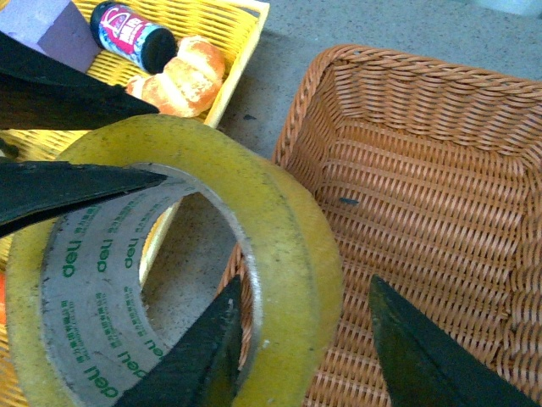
Say which is more distant from the camera: the point at (391, 289) or the point at (183, 264).
Options: the point at (391, 289) | the point at (183, 264)
the point at (183, 264)

Give me the depth of the point at (190, 225).
Options: 31.5cm | 15.8cm
31.5cm

Which object has the greater depth, the point at (354, 210) or the point at (270, 69)?
Options: the point at (270, 69) | the point at (354, 210)
the point at (270, 69)

Along the viewing direction, how far away is the point at (163, 92)?
Options: 30.2cm | 16.5cm | 55.4cm | 101.6cm
30.2cm

I need to know if the point at (135, 306) is closer than 10cm to the camera.
Options: Yes | No
No

